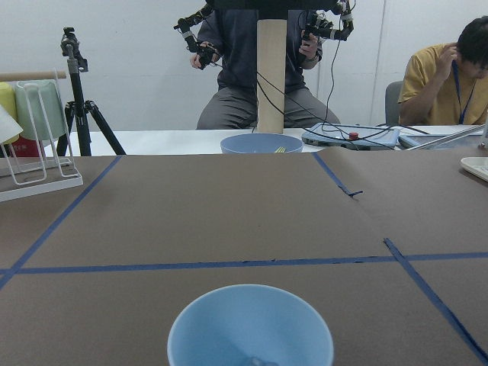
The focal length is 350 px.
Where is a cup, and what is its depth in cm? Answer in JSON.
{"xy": [250, 329], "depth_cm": 20.6}
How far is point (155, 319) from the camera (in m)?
0.296
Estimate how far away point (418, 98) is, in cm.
160.5
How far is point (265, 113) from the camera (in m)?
1.308
